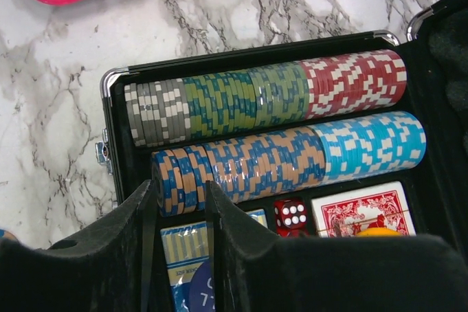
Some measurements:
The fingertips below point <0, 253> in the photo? No.
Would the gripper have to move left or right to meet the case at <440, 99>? It's right for the case at <440, 99>.
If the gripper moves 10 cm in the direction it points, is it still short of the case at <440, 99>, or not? No.
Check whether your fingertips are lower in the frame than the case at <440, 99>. Yes.
